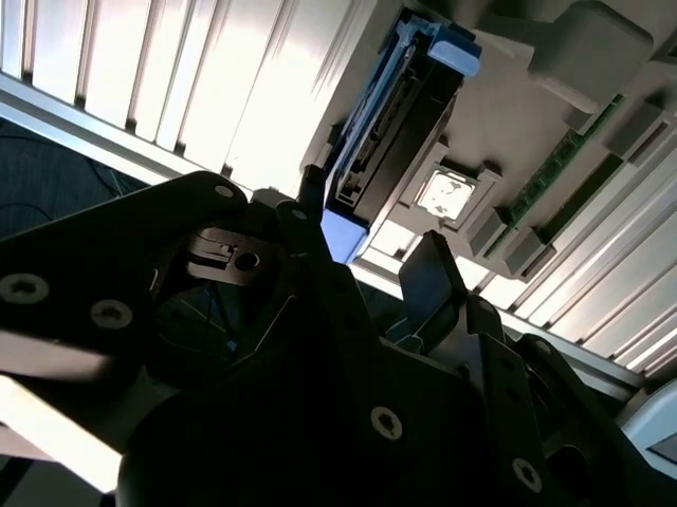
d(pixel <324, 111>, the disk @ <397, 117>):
162 millimetres.
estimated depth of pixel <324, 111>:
302 millimetres.
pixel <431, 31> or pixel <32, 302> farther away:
Pixel <431, 31>.
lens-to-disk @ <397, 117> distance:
152 millimetres.
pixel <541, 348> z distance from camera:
116 millimetres.
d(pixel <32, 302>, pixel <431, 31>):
141 millimetres.
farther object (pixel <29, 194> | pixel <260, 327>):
Pixel <29, 194>.
